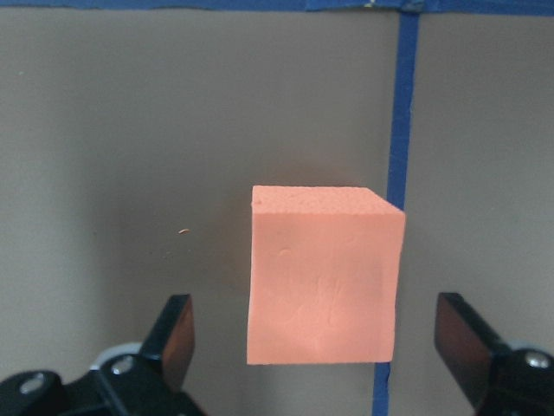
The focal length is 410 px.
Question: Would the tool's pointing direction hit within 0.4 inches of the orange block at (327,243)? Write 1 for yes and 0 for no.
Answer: 0

